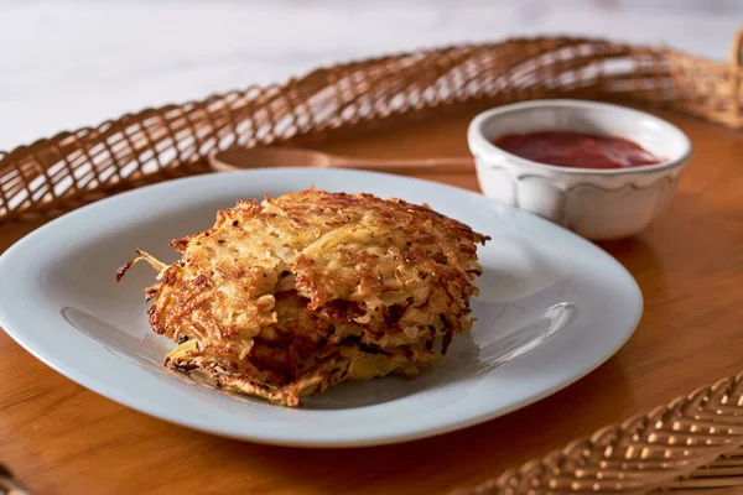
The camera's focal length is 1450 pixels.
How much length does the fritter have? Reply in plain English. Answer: The real-world length of the fritter comes to approximately 10.8 centimetres.
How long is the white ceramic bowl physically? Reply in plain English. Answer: The object referred to as the white ceramic bowl is roughly 8.2 centimetres long.
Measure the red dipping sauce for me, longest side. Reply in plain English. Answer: From one end to the other, the red dipping sauce is roughly 7.0 centimetres.
